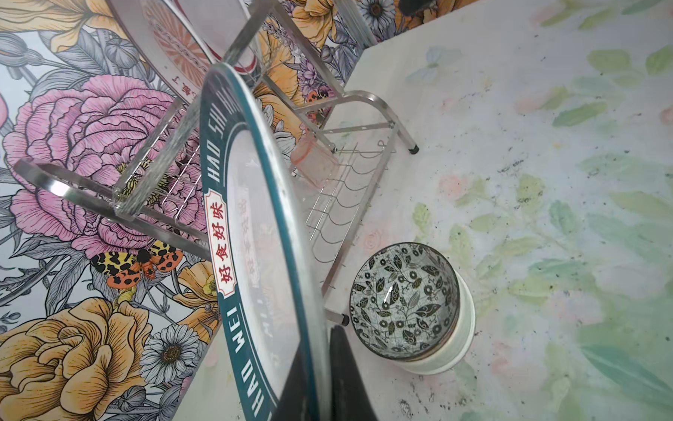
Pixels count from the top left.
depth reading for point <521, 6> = 47.9 centimeters
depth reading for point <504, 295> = 30.0 centimeters
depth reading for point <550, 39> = 40.9 centimeters
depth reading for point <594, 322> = 25.0 centimeters
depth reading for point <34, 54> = 38.2 centimeters
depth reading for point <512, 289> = 29.8 centimeters
